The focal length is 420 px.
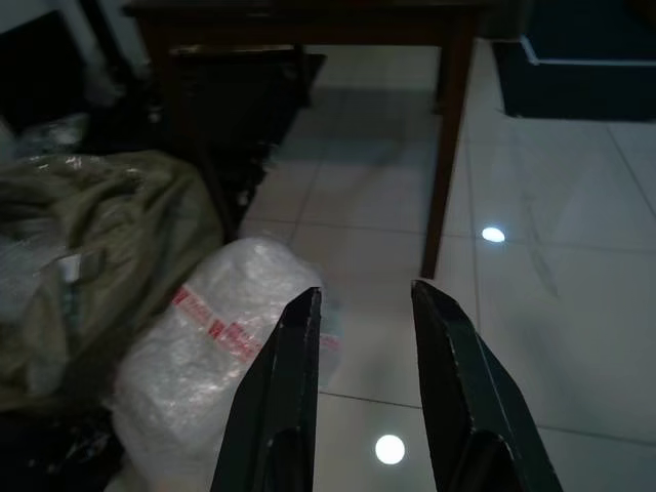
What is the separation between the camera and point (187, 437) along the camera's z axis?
69.0 centimetres

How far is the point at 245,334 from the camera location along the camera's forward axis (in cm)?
75.9

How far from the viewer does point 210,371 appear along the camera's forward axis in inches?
28.30

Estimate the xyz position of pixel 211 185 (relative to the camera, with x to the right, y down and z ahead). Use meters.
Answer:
(-0.301, -0.146, 1.034)

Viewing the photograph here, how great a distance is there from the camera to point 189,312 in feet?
2.535

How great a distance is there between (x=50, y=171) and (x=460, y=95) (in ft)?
2.712

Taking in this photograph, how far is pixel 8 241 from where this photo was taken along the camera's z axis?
2.453 ft

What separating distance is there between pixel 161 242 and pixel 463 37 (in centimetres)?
62.7

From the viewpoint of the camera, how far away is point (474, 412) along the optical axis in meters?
0.069

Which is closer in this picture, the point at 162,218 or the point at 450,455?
the point at 450,455

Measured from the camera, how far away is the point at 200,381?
0.707m

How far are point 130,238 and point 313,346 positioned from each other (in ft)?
2.263

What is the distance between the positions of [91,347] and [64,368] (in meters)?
0.106

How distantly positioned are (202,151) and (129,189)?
0.196 m

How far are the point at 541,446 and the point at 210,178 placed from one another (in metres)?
1.026

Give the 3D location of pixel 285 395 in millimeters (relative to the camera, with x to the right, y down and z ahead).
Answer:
(-8, 26, 72)

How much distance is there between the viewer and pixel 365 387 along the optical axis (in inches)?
35.94

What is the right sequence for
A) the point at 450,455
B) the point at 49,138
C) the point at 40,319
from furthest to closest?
the point at 49,138 → the point at 40,319 → the point at 450,455

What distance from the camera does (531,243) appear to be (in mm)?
1159

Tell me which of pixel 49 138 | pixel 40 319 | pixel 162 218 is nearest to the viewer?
pixel 40 319

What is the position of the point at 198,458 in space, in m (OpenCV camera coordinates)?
(-0.245, 0.390, 0.754)

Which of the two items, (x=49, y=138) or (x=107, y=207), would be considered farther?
(x=49, y=138)

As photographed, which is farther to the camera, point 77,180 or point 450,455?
point 77,180
